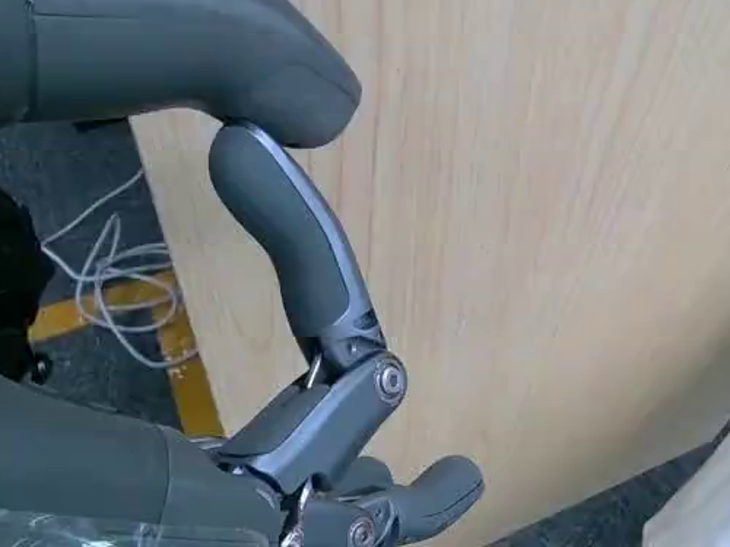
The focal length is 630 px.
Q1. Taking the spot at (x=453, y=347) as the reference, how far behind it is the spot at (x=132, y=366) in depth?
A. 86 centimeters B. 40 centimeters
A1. B

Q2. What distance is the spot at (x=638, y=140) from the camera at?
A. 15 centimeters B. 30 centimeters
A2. B

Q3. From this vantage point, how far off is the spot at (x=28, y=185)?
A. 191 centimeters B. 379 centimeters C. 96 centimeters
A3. C

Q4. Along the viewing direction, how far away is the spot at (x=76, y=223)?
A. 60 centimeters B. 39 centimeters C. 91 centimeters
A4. C

